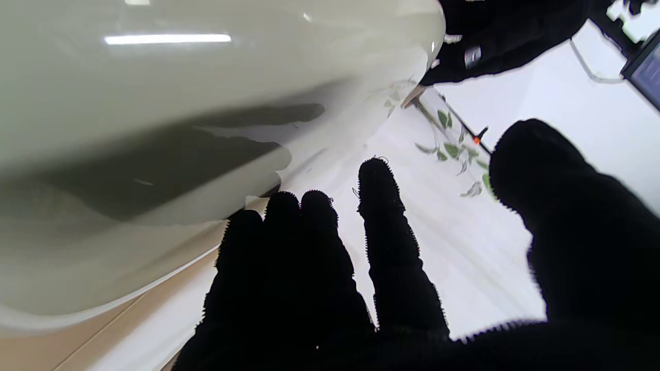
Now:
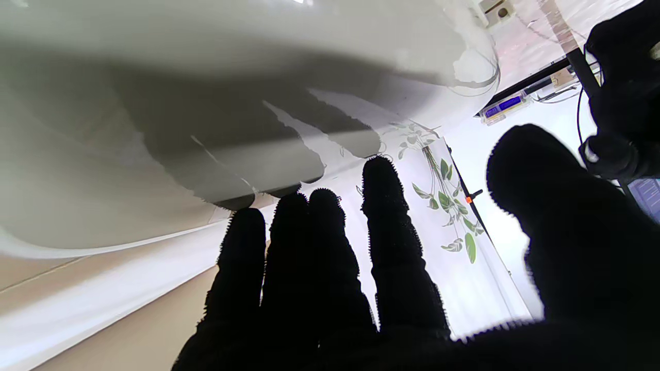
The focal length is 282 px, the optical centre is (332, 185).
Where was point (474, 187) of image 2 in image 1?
[478, 127]
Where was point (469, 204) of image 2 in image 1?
[478, 145]
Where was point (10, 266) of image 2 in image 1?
[66, 335]
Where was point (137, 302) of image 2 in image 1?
[188, 332]
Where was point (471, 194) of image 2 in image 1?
[477, 134]
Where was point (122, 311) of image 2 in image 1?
[177, 344]
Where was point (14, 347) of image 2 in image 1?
out of view
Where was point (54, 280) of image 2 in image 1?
[108, 335]
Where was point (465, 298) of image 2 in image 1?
[498, 237]
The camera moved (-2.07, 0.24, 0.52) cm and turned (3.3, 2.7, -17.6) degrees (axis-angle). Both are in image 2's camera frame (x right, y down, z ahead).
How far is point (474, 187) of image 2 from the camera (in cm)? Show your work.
Same point in image 1: (478, 127)
Lens distortion: small
With the camera's turn undone = (478, 127) rotated by (-3.3, -2.7, 17.6) degrees = (469, 188)
Shift in x = 469 − 474 = -5 px, too small to triangulate
Estimated depth ≈ 123.4 cm
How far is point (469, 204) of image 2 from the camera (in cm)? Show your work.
Same point in image 1: (478, 145)
Lens distortion: small
With the camera's turn undone = (478, 145) rotated by (-3.3, -2.7, 17.6) degrees = (464, 205)
Shift in x = 464 − 469 = -5 px, too small to triangulate
Estimated depth ≈ 124.0 cm
